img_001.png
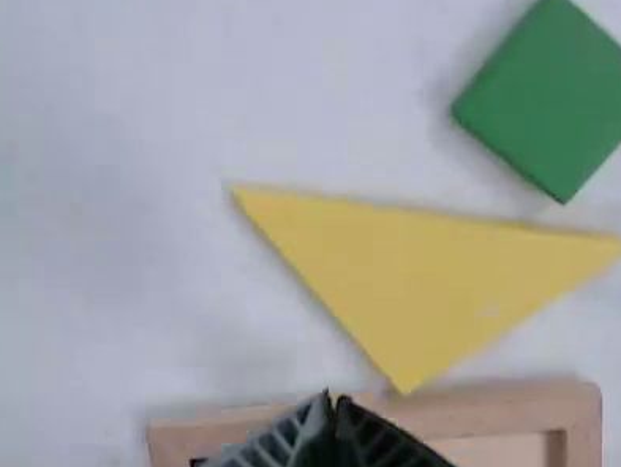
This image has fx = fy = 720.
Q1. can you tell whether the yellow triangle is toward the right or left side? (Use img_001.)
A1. right

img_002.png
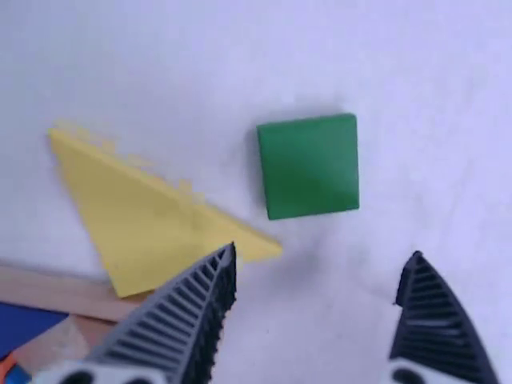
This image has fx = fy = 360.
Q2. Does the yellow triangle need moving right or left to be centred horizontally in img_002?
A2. right

